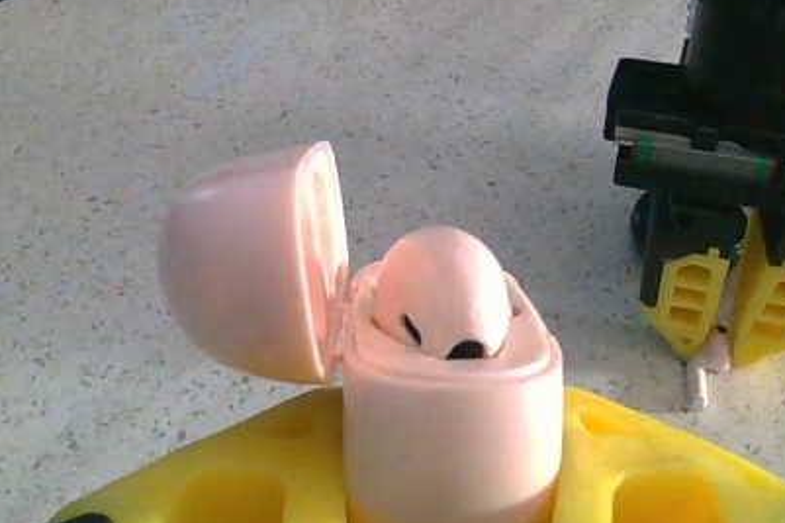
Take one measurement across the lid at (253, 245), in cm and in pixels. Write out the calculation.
Actual size ≈ 1.9 cm
Edge pixels: (253, 157), (253, 373)
Apparent size = 373 − 157 = 216 px
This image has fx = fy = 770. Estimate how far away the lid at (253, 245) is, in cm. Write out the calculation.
Distance from the camera = focal length × actual size / apparent size = 770 × 1.9 / 216 = 6.8 cm
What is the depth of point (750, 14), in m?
0.211
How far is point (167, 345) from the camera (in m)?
0.292
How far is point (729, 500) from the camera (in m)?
0.063
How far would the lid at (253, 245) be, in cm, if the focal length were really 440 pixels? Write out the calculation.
Distance from the camera = focal length × actual size / apparent size = 440 × 1.9 / 216 = 3.9 cm
